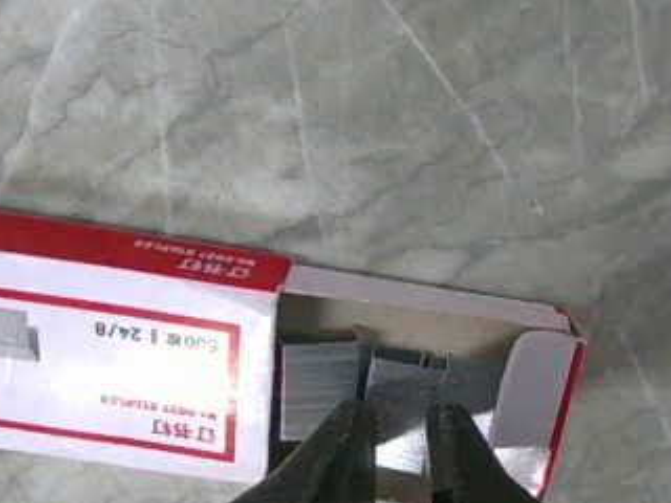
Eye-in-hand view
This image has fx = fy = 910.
Find the depth of the staple box at (55, 363).
A: 67 millimetres
B: 45 millimetres
C: 100 millimetres
D: 149 millimetres

D

The staple box at (55, 363) is how far from the point at (38, 15)?
A: 53 millimetres
B: 101 millimetres

A

What's the depth to the pulled-out tray at (533, 363)?
A: 96 millimetres
B: 140 millimetres

B

Need depth of the staple strip at (405, 390) from the camera.
A: 648 millimetres
B: 396 millimetres
C: 242 millimetres
D: 148 millimetres

D

